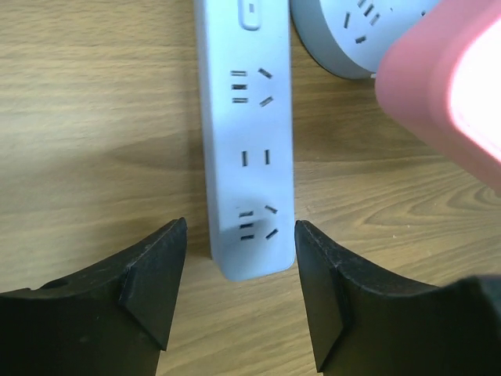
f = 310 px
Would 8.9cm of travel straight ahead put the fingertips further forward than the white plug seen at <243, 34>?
yes
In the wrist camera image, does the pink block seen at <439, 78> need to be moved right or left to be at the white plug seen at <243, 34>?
left
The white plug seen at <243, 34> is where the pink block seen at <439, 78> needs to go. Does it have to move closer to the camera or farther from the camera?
farther
